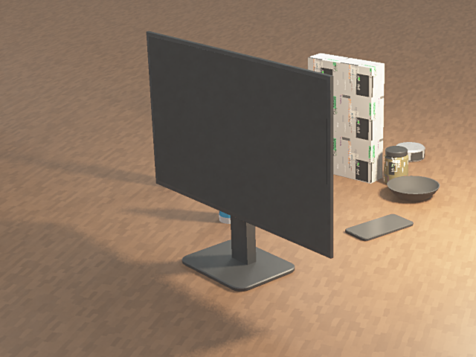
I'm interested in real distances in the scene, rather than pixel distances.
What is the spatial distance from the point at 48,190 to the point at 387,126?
1093mm

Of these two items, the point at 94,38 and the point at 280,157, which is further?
the point at 94,38

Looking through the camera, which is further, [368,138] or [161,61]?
[368,138]

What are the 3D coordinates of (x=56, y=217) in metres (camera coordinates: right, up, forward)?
(-0.457, -0.098, 2.542)

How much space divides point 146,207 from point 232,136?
53.7cm

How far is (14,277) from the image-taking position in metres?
2.221

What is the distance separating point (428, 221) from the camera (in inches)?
96.07

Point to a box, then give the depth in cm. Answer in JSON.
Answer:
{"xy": [355, 114], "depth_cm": 266.2}

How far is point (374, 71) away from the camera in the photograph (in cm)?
259.6

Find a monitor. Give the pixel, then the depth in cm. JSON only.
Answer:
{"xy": [244, 152], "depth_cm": 210.9}

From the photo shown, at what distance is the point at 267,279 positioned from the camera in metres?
2.149

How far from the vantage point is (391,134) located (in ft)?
10.120

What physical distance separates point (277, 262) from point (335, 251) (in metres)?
0.153

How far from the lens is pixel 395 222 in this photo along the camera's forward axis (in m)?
2.417

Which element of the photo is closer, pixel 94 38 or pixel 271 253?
pixel 271 253

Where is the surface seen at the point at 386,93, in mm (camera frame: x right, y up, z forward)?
(518, 297, 3530)

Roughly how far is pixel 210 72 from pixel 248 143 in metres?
0.174

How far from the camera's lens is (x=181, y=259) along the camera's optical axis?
7.471ft

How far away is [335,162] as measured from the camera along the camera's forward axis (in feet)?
9.035
